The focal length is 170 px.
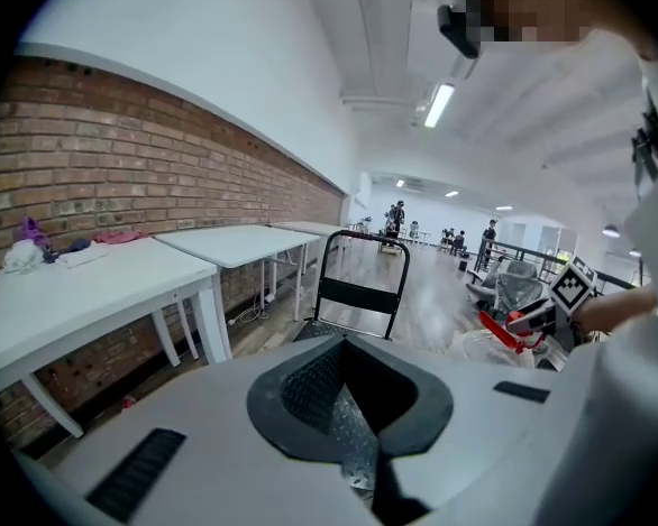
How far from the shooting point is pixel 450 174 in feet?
9.776

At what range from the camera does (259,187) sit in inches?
50.80

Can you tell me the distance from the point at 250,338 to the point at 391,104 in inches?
135.03

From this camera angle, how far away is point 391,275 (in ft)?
9.398

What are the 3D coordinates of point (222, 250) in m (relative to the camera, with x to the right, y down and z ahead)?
(-0.399, -0.044, 0.583)

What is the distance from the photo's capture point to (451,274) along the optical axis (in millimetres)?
3359

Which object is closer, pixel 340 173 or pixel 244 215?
pixel 244 215

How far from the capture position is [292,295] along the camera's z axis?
1817 mm

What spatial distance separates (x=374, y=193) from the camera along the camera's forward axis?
15.926 ft

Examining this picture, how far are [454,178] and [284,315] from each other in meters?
4.268

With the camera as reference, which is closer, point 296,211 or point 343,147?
point 296,211

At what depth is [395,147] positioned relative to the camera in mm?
3239

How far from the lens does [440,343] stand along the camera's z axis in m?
1.238

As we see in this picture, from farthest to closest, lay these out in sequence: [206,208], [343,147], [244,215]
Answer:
1. [343,147]
2. [244,215]
3. [206,208]

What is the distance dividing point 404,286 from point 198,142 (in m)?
2.779

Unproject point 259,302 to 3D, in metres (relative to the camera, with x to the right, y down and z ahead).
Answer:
(-0.680, 0.389, 1.597)

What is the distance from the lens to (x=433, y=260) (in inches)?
170.48

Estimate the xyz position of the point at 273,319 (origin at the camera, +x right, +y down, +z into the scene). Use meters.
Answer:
(-0.477, 0.481, 1.387)

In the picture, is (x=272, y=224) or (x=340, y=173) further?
(x=340, y=173)

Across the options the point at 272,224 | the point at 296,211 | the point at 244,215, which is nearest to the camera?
the point at 244,215

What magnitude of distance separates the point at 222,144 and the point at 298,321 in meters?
1.430

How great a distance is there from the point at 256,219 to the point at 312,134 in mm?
1145

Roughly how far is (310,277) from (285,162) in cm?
149.5
